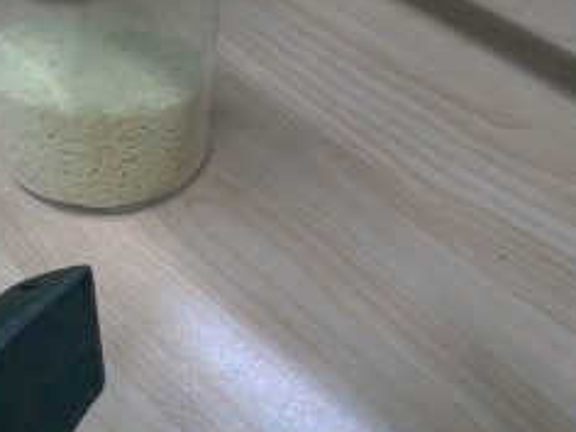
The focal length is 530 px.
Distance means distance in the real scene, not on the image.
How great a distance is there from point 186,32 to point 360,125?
0.274 feet

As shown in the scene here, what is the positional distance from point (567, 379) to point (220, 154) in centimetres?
11.5

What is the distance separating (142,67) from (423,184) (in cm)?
9.6

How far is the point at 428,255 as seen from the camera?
15.1cm

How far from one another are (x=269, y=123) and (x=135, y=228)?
0.062m

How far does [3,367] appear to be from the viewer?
0.062 m

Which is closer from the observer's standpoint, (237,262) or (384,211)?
(237,262)

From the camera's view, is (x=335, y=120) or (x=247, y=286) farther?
(x=335, y=120)

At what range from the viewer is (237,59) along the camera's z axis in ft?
0.663

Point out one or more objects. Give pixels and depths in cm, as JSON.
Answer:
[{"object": "yellow-grain jar", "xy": [96, 101], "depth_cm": 11.8}]

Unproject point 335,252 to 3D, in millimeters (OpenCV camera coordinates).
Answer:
(13, 10, 146)

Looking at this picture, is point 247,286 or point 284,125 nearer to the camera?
point 247,286

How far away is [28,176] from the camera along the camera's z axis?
0.136 metres

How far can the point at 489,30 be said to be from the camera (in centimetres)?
25.6

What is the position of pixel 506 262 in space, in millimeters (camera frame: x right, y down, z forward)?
(65, 14, 155)

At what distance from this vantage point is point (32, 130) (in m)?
0.124

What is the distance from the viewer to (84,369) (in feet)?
0.266

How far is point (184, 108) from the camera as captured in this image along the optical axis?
5.19 inches
